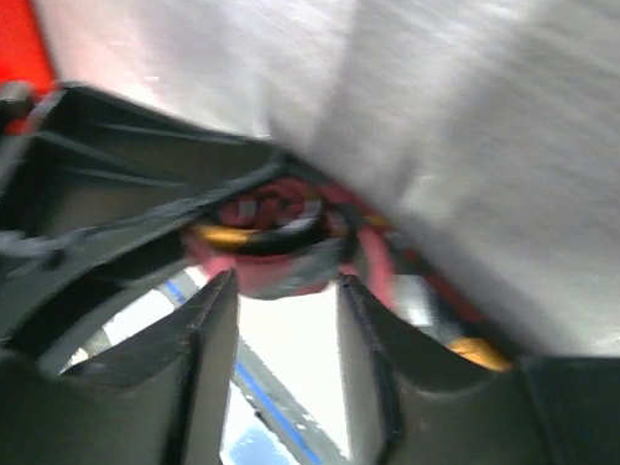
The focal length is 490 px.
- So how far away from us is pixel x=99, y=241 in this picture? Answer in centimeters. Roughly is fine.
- Approximately 14 cm
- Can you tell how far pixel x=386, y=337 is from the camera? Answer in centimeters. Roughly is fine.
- Approximately 9 cm
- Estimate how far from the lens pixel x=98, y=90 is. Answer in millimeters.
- Approximately 166 mm
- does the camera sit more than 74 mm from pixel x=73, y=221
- Yes
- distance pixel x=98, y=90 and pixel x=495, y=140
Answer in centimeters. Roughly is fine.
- Approximately 13 cm
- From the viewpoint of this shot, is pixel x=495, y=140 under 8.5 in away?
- Yes
